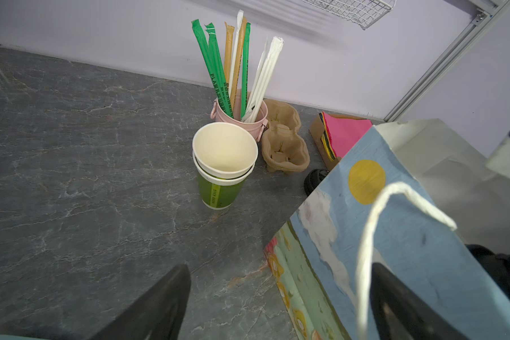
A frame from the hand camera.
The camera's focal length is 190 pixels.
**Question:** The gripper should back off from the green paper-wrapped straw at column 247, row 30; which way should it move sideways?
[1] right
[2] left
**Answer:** [1]

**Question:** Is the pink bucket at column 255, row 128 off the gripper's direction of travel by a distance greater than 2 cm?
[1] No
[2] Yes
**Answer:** [2]

